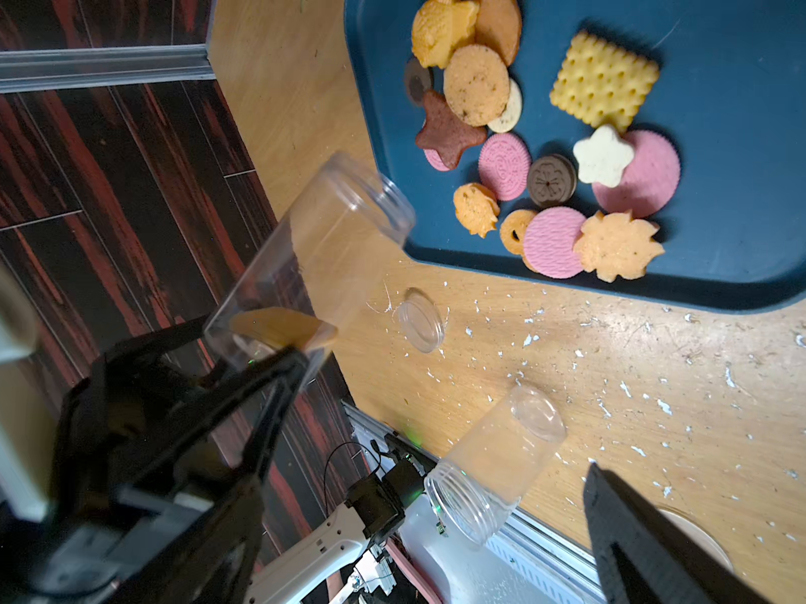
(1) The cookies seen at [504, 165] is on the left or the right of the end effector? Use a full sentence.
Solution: In this image, the cookies seen at [504, 165] sits on the gripper's right.
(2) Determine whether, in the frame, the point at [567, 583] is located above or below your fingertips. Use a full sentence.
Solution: In the frame, the point at [567, 583] is below the fingertips.
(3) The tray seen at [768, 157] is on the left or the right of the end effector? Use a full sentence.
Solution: In this image, the tray seen at [768, 157] sits on the gripper's right.
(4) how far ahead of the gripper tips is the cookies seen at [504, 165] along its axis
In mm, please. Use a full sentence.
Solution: The fingertips would draw even with the cookies seen at [504, 165] after a forward move of 190 millimetres.
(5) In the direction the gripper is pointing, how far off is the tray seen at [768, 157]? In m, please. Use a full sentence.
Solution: The axial distance from the jaws to the tray seen at [768, 157] is 0.09 metres.
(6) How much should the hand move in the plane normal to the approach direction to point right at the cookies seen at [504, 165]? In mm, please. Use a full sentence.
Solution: The sideways and vertical offset from the gripper's axis to the cookies seen at [504, 165] is 56 millimetres right and 60 millimetres up.
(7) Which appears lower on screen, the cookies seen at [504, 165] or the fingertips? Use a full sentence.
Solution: The fingertips are lower in the camera image.
